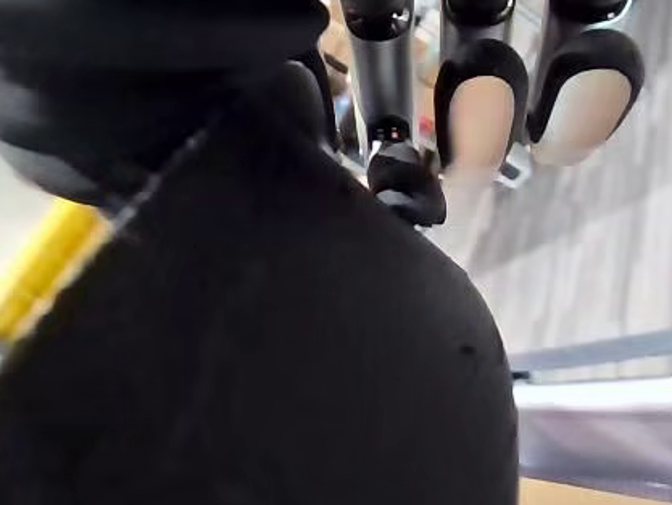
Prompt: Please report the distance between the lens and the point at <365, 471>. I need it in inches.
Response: 2.4 inches

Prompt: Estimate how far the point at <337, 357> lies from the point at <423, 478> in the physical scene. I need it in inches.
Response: 0.8 inches

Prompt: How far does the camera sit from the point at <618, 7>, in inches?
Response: 3.6 inches

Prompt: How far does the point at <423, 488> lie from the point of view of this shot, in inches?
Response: 2.6 inches

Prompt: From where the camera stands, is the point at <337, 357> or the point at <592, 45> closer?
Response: the point at <337, 357>

